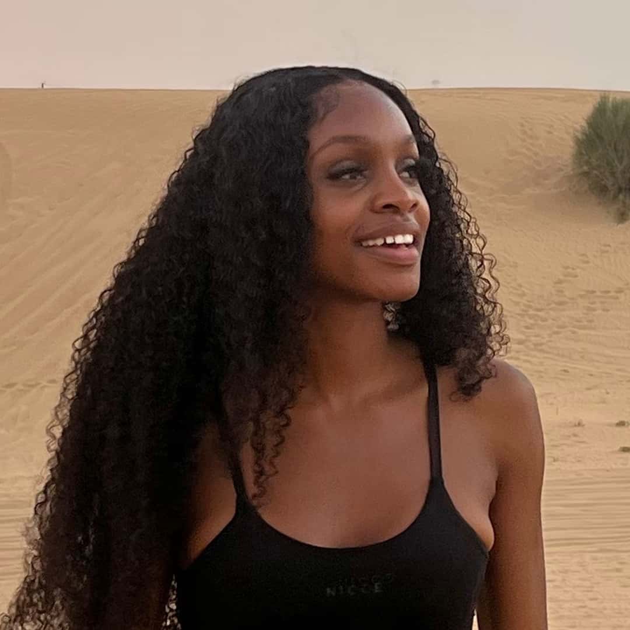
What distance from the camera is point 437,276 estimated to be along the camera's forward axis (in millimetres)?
2375

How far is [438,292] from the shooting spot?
237 cm

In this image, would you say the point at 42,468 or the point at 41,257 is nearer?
the point at 42,468

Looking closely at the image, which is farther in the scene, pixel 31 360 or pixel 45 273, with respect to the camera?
pixel 45 273

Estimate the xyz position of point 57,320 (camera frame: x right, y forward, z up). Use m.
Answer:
(-3.43, 15.55, -0.07)

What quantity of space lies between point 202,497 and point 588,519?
5923 millimetres

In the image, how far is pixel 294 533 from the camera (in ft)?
6.63

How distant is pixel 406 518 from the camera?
2.04 meters

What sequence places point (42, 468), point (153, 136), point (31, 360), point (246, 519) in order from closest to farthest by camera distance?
point (246, 519)
point (42, 468)
point (31, 360)
point (153, 136)

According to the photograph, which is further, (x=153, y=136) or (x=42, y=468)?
(x=153, y=136)

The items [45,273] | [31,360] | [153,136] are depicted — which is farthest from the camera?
[153,136]

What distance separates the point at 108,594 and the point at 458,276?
93cm

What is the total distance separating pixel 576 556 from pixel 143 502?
17.2 ft

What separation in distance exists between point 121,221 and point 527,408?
17.5 meters

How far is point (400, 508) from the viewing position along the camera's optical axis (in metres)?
2.05

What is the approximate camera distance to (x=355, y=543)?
202 cm

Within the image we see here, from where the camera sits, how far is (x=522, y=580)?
2.25m

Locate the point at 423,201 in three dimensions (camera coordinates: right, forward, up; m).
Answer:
(0.20, 2.15, 0.21)

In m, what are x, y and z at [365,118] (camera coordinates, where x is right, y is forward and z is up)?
(0.09, 2.10, 0.35)

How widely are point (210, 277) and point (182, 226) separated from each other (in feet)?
0.37

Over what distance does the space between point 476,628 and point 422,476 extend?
3.40 m

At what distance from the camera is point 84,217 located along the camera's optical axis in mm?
19375

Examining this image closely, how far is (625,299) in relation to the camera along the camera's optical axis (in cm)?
1681
